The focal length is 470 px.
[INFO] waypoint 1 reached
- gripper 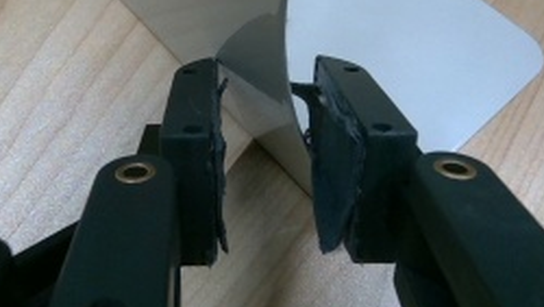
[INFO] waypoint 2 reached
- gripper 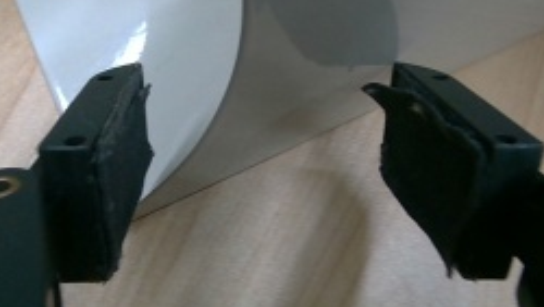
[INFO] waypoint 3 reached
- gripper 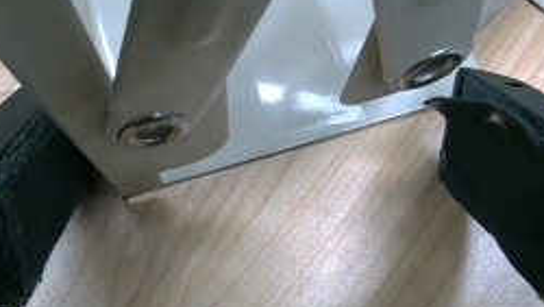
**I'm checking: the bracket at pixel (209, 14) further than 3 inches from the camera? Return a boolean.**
False

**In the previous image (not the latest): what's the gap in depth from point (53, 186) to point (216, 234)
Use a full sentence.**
Along the depth axis, point (216, 234) lies beyond point (53, 186) by 1.7 inches.

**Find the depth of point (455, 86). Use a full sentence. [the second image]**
Measured from the camera, point (455, 86) is 3.3 inches away.

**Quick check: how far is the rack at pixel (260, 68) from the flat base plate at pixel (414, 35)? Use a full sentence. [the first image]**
A string stretched from the rack at pixel (260, 68) to the flat base plate at pixel (414, 35) would measure 2.6 inches.

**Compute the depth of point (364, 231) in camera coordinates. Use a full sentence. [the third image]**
Relative to the camera, point (364, 231) sits at a depth of 3.9 inches.

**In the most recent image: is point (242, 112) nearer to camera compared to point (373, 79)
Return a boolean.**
False

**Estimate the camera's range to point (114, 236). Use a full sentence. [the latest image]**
The camera sees point (114, 236) at a depth of 3.7 inches.

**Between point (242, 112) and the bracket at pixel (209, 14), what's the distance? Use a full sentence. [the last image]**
The 3D distance between point (242, 112) and the bracket at pixel (209, 14) comes to 2.3 inches.

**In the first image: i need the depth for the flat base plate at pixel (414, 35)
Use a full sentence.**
The camera depth at the flat base plate at pixel (414, 35) is 5.4 inches.

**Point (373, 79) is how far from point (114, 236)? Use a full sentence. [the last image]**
The actual distance between point (114, 236) and point (373, 79) is close to 2.3 inches.

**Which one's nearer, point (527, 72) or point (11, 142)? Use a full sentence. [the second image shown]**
Measured from the camera, the closer of point (527, 72) and point (11, 142) is point (11, 142).

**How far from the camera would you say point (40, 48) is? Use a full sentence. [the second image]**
The picture puts point (40, 48) at a depth of 4.8 inches.

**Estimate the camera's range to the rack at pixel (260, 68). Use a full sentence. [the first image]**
From where the picture was taken, the rack at pixel (260, 68) is about 3.5 inches away.

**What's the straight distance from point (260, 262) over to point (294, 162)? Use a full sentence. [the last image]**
Measured point to point, point (260, 262) and point (294, 162) are 0.9 inches apart.

